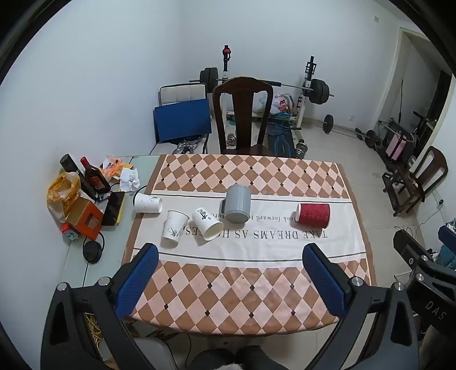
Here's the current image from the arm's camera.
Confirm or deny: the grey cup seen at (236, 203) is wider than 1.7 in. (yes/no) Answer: yes
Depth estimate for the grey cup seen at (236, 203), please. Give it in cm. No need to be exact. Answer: 48 cm
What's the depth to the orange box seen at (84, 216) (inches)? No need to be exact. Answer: 16 in
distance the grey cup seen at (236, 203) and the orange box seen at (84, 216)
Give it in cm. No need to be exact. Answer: 48 cm
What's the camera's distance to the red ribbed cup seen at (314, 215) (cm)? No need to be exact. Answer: 46 cm
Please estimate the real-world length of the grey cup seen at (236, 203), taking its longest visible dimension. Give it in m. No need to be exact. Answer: 0.11 m
